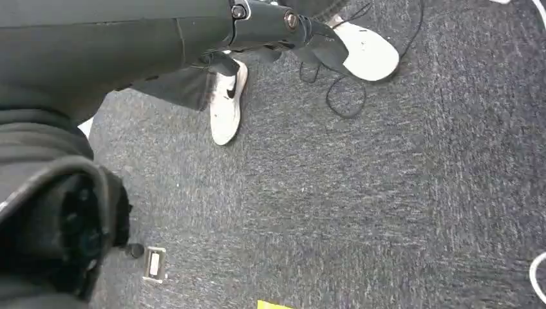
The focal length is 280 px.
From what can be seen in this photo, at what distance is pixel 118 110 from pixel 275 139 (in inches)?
38.31

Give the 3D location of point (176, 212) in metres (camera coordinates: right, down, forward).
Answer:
(-0.342, 0.189, 0.926)

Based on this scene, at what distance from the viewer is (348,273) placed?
57.1 centimetres

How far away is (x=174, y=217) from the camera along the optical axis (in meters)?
0.925

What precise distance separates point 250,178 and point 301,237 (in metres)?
0.222

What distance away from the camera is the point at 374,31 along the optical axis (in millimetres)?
660

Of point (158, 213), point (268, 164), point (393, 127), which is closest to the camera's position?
point (393, 127)

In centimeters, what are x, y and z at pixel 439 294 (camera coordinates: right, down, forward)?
(28.2, 24.2, 47.6)

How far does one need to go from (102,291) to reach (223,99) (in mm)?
919

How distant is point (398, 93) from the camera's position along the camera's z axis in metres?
0.599

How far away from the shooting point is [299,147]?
710 millimetres

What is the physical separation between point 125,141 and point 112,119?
0.690ft

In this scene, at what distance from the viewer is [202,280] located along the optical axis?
0.794m

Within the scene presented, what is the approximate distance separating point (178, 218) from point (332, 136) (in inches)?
22.94

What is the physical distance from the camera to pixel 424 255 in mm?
503

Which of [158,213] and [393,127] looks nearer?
[393,127]

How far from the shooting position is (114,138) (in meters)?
1.302

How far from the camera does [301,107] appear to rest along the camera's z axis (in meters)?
0.734

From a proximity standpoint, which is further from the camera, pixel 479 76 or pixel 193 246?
pixel 193 246

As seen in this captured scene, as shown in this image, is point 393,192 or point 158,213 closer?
point 393,192

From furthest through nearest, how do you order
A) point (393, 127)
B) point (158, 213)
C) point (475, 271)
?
1. point (158, 213)
2. point (393, 127)
3. point (475, 271)

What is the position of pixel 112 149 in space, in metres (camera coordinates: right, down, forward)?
(-0.772, -0.032, 1.284)

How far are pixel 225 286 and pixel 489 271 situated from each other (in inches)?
23.41
